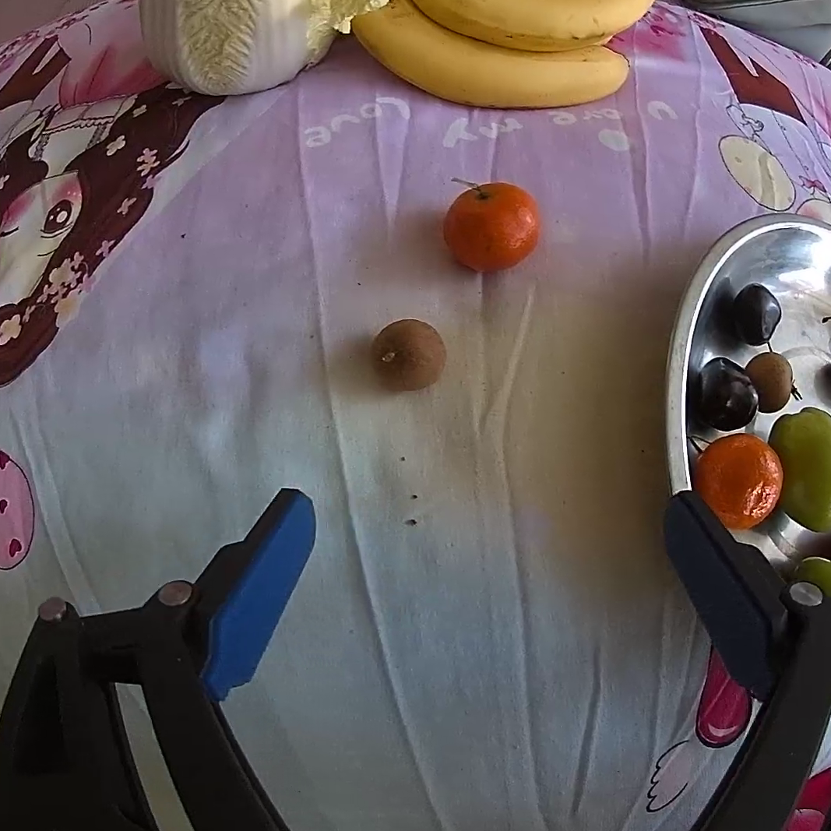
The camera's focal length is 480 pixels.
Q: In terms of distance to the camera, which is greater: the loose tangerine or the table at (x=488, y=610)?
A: the loose tangerine
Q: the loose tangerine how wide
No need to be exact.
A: 4 centimetres
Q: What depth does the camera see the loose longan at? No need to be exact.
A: 15 centimetres
